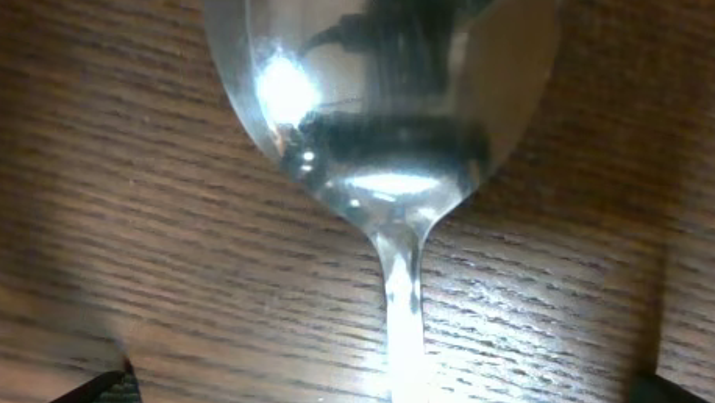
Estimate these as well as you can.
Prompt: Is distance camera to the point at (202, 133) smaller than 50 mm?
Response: no

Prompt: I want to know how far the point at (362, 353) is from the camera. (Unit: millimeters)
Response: about 93 mm

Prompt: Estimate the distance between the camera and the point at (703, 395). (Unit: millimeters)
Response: about 92 mm

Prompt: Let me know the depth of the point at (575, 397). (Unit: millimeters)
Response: about 94 mm

